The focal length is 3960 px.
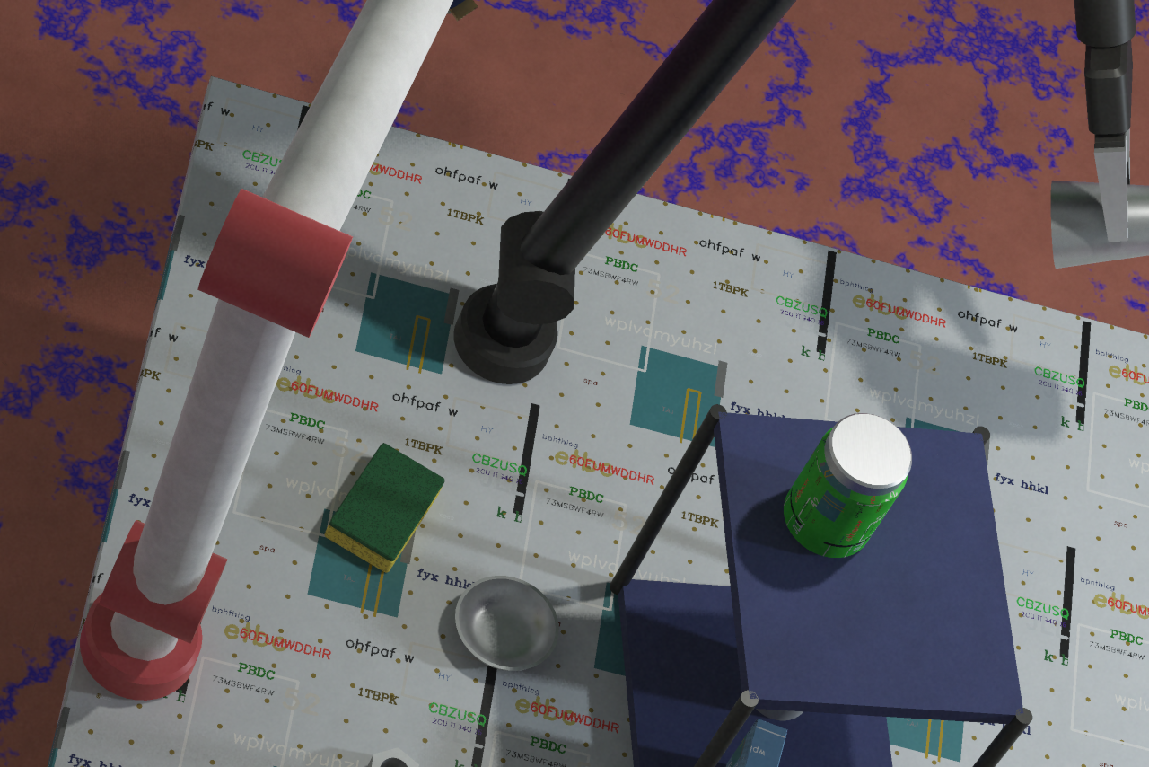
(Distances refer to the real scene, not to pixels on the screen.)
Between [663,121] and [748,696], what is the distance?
47.6 cm

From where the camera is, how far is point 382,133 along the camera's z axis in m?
2.729

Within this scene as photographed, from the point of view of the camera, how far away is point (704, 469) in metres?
3.473

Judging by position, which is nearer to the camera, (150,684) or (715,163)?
(150,684)

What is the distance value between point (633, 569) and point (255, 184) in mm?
496

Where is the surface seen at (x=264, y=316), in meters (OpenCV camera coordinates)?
(-0.202, -0.043, 2.577)

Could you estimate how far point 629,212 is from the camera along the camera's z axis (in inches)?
141.76

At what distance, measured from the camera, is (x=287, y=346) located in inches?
105.12

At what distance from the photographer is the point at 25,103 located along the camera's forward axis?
428.8 centimetres

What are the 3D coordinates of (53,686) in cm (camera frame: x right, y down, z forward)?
(-51.6, 30.0, 392.5)

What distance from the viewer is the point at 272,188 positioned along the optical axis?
2624mm

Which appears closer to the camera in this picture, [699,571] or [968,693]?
[968,693]

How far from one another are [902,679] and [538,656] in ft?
1.242

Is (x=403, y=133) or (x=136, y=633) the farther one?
(x=403, y=133)

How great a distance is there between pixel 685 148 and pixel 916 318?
920 mm

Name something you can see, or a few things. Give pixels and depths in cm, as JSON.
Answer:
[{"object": "jar", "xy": [847, 485], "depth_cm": 302.0}]

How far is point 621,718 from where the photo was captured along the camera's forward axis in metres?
3.317

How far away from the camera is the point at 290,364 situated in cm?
341.4
